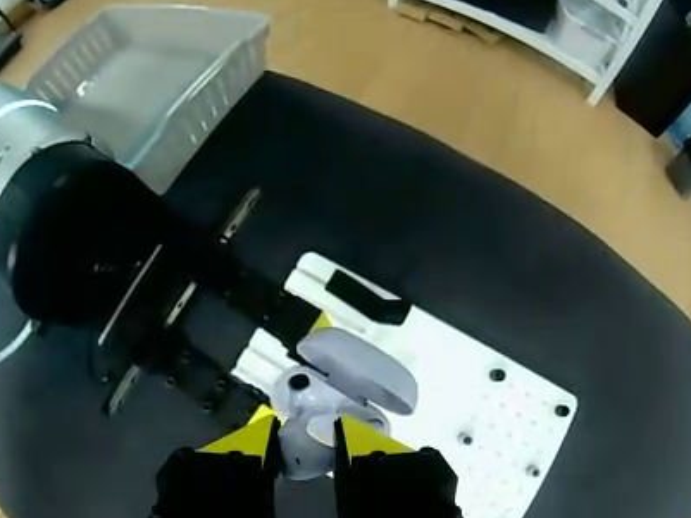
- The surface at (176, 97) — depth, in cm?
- around 40.6 centimetres
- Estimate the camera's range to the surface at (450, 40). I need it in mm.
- around 1501 millimetres
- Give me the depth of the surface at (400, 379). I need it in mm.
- around 124 millimetres
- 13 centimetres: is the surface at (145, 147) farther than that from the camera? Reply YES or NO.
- YES
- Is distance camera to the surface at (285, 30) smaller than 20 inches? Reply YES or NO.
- NO
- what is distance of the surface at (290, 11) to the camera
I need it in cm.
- around 156.4 centimetres
